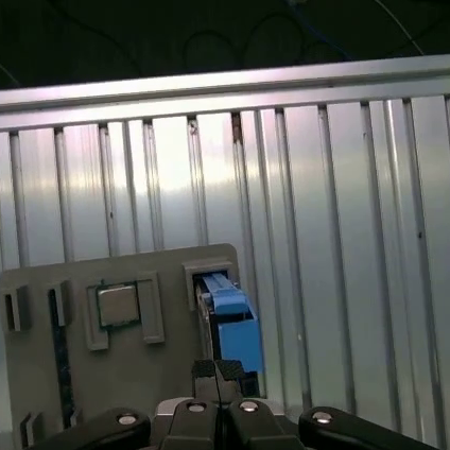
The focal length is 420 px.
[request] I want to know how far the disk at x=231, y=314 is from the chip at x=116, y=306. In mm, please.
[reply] I'd say 163 millimeters.
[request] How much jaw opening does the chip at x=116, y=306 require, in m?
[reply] I'd put it at 0.032 meters.
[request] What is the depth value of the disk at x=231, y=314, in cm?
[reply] Roughly 21.7 centimeters from the viewpoint.
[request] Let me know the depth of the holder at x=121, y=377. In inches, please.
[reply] 14.3 inches.
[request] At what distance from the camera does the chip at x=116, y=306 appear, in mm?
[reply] 355 millimeters.
